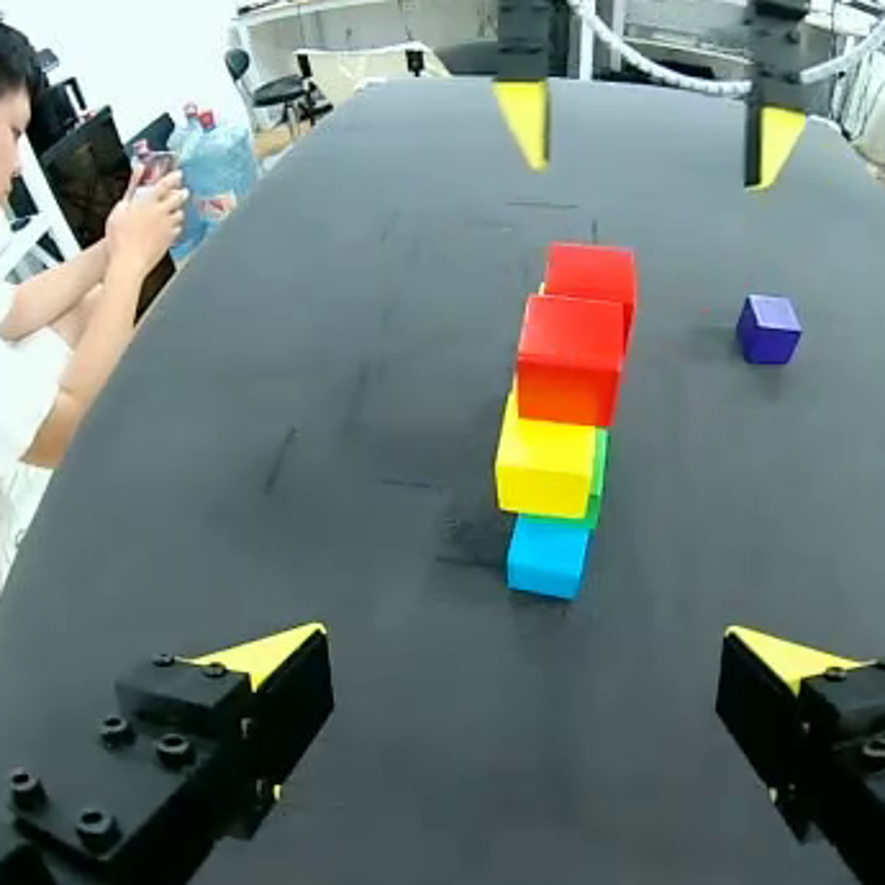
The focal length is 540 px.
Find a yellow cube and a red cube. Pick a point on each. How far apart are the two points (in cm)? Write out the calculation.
Yellow cube: pixel (545, 457), depth ≈ 17.0 cm
Red cube: pixel (568, 362), depth ≈ 15.6 cm
Gap in the image plane ≈ 2.9 cm
Depth gap = 17.0 - 15.6 = 1.4 cm
Total distance = √(gap in the image plane² + depth gap²) = √(2.9² + 1.4²) = 3.2 cm
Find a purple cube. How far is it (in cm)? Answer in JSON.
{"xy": [768, 324], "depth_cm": 29.0}
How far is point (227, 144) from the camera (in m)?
1.531
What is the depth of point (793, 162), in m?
0.493
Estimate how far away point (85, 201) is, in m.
1.157
